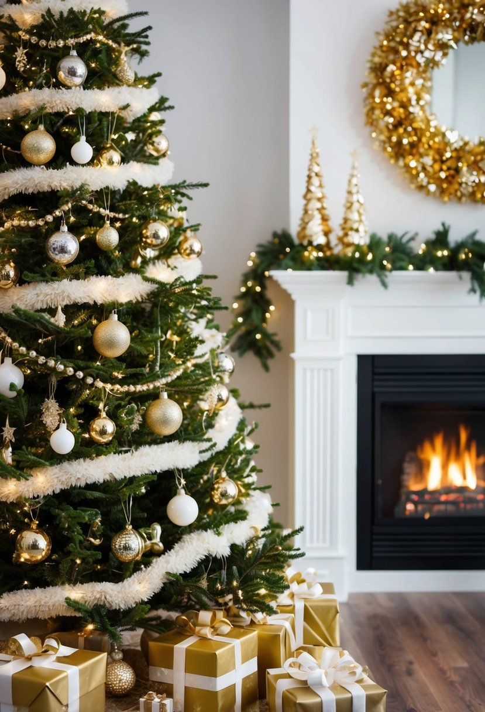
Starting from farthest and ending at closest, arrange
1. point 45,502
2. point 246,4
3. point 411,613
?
1. point 246,4
2. point 411,613
3. point 45,502

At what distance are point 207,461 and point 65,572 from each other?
501 millimetres

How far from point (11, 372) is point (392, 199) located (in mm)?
2002

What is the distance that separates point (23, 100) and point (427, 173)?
1.83m

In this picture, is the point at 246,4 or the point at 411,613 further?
the point at 246,4

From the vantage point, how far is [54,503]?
1.79 meters

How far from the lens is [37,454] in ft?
5.89

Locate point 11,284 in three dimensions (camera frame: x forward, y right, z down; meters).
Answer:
(1.79, -0.59, -0.18)

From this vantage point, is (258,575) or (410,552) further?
(410,552)

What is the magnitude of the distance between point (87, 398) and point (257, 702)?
3.01 ft

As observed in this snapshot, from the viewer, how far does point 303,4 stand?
3.06m

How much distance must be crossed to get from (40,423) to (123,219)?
0.59 metres

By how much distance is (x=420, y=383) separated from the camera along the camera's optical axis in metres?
3.09

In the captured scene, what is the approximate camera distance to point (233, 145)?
11.2ft

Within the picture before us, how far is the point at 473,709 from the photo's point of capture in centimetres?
203

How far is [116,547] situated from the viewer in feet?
5.72

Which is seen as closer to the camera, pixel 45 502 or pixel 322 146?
pixel 45 502

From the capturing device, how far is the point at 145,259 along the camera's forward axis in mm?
1979

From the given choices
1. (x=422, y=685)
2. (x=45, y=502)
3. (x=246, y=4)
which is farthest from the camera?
(x=246, y=4)

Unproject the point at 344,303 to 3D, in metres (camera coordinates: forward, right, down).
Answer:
(3.05, 0.44, -0.23)

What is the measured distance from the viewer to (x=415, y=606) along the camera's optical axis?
2.92 m

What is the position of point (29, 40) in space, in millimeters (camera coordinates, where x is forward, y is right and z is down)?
(1854, -562, -831)

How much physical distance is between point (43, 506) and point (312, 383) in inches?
59.9
